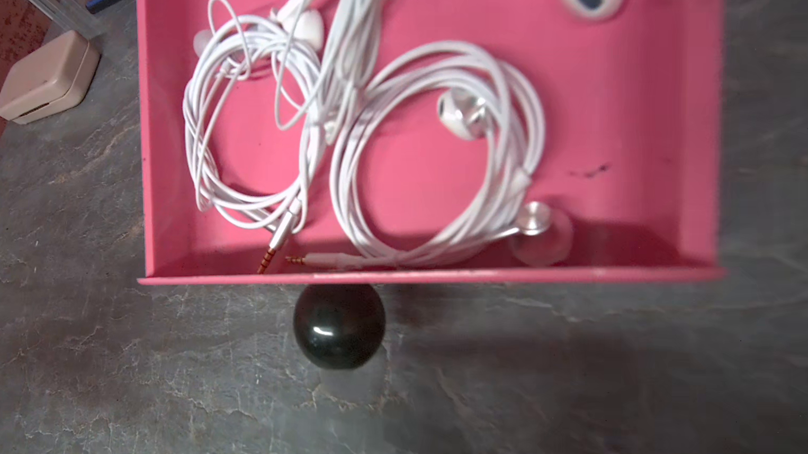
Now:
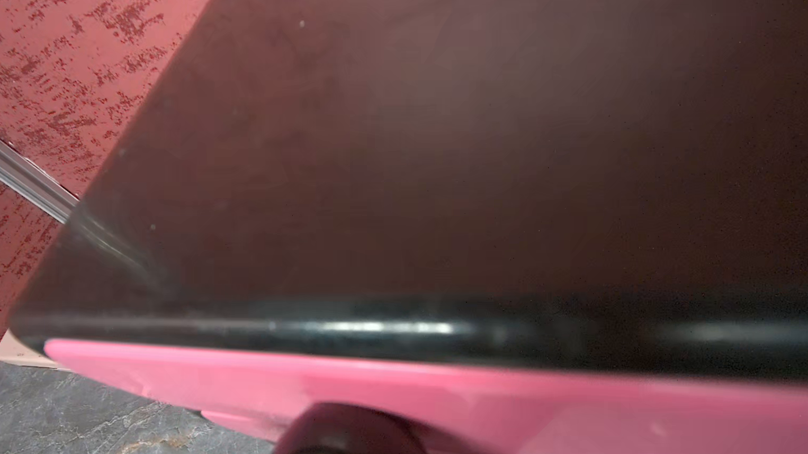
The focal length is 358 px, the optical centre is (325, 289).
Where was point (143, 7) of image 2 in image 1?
out of view
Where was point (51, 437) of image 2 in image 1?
[53, 159]
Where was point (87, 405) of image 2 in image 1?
[79, 125]
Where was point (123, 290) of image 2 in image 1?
out of view
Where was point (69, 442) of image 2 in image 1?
[68, 155]
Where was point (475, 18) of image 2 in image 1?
out of view
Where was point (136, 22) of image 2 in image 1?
out of view
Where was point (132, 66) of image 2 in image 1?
out of view
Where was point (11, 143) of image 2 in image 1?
out of view
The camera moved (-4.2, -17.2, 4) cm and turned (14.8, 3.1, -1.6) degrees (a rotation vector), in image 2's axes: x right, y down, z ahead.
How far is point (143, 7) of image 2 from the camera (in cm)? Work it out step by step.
Match in image 1: out of view, so can't triangulate
Depth by eye: about 29.2 cm
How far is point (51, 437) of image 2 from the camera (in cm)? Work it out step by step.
Match in image 1: (53, 159)
Lens distortion: small, but non-square pixels can throw off triangulation
Depth by eye: about 34.6 cm
